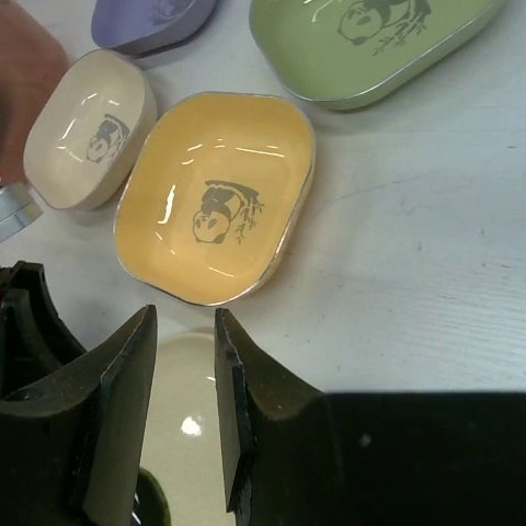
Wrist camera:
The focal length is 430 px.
The arm's lateral step to align the jaws with the green plate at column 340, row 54 is 10 cm to the right.
From the fingertips, the distance to the yellow dish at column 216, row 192 comes to 19 cm.
Along where the gripper points, the separation between its tips and the green plate is 22 cm.
